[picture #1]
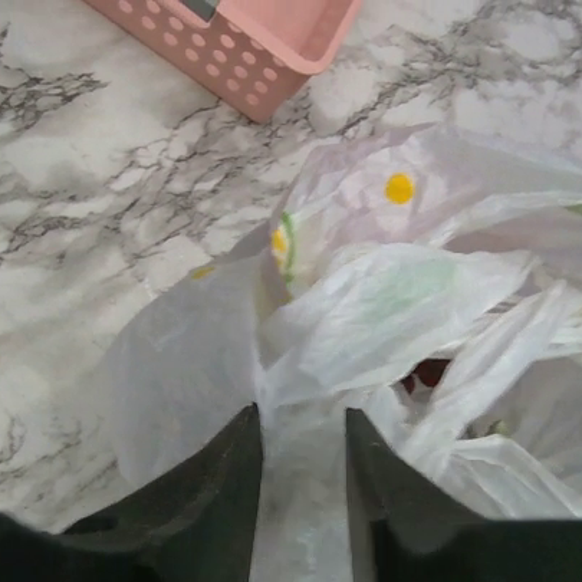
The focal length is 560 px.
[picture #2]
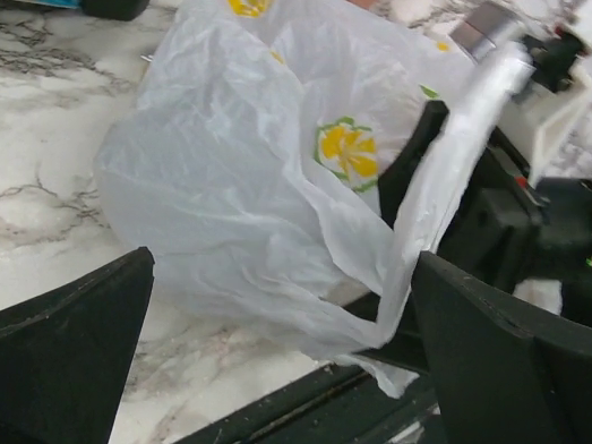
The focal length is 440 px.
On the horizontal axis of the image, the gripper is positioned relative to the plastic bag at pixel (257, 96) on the right.
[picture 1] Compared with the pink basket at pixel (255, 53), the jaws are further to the right in the image.
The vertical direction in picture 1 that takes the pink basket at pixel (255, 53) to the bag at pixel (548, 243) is down.
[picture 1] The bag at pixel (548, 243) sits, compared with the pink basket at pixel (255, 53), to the right in the photo.
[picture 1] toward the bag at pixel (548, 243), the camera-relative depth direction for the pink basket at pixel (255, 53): closer
